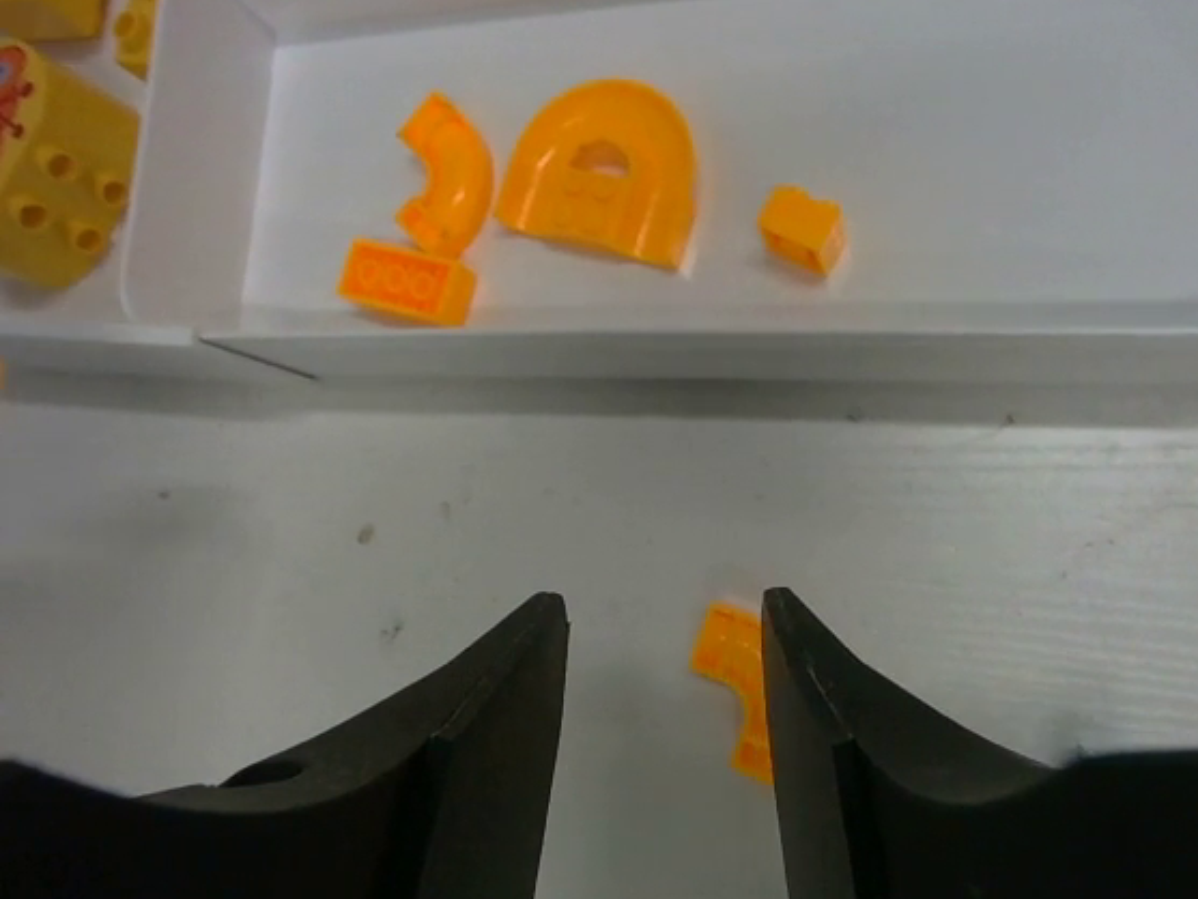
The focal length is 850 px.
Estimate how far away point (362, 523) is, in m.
0.223
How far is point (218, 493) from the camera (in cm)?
23.7
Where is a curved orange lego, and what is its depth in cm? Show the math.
Position in the image: (605, 168)
Edge pixels: (587, 247), (626, 79)
Apparent span = sqrt((626 - 587)**2 + (247 - 79)**2) = 172 px
Real span ~ 4.1 cm
Depth = focal length * real span / apparent span = 850 * 4.1 / 172 = 20.3 cm
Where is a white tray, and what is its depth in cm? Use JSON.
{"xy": [1102, 179], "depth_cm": 17.9}
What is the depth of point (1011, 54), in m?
0.186
